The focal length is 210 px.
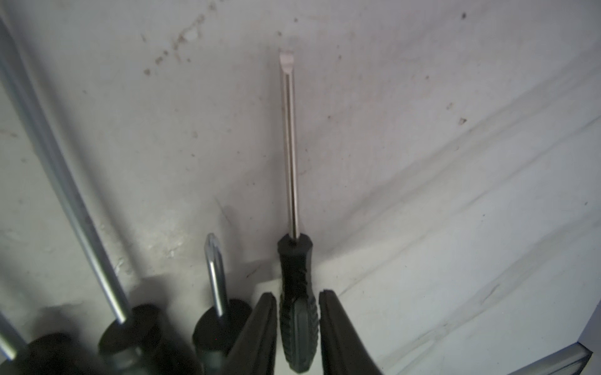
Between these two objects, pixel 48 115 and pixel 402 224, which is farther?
pixel 402 224

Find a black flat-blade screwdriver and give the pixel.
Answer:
(296,266)

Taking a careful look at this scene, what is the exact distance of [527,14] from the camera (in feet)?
0.311

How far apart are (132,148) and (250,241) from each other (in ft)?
0.184

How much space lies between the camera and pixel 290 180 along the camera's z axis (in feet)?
0.298

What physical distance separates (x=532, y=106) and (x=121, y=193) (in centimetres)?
19.9

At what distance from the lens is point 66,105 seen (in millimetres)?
65

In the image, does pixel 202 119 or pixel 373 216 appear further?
pixel 373 216

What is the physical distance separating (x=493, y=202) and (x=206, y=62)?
0.170m

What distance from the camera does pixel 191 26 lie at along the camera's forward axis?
0.067 metres

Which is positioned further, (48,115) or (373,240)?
(373,240)

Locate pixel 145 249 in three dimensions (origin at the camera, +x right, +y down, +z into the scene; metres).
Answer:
(-0.062, 0.025, 0.086)

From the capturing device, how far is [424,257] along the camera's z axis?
13.0 centimetres

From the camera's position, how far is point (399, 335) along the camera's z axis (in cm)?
15.1

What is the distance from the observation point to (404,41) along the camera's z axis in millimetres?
85

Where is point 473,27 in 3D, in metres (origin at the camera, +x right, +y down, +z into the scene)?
(0.076, -0.063, 0.090)

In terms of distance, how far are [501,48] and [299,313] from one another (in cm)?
14.3

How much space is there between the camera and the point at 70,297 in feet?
0.278
